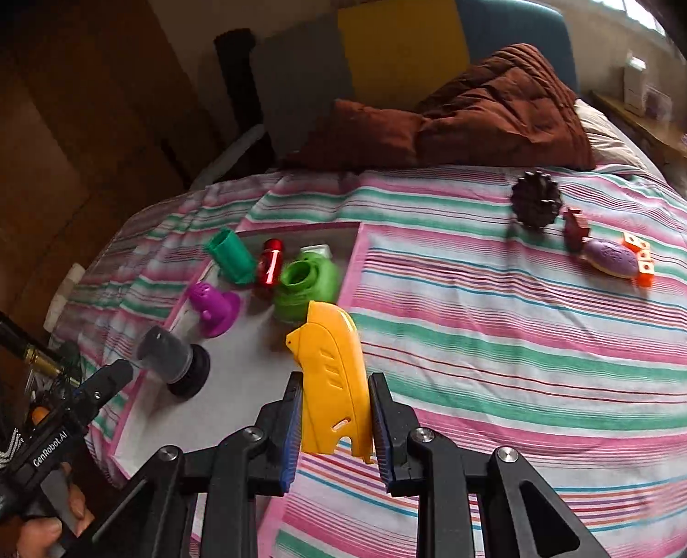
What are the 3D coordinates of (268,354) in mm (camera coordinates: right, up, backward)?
(-65, -64, -231)

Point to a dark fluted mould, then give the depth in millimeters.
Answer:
[536, 204], 228 millimeters

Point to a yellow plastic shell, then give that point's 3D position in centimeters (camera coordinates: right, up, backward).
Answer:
[333, 375], at (-0.4, -3.8, -10.8)

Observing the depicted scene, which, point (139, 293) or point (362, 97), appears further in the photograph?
point (362, 97)

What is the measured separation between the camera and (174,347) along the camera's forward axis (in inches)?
8.20

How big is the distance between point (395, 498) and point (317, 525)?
0.178 feet

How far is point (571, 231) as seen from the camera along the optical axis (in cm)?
22.8

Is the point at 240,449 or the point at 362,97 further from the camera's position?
the point at 362,97

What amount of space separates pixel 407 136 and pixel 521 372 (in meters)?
0.332

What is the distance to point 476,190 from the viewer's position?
31.8 centimetres

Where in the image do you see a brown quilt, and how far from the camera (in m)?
(476, 117), 0.320 m

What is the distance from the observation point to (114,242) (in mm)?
673

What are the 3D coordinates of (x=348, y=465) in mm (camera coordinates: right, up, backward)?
(4, -121, -157)

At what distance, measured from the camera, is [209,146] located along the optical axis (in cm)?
127.2

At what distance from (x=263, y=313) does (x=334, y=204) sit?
0.608 feet

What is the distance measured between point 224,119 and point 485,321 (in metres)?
1.570

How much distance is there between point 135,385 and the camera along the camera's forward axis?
0.702 ft

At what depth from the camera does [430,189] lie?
0.337 meters

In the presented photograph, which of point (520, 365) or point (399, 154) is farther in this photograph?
point (399, 154)

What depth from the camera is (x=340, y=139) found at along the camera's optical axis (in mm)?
373
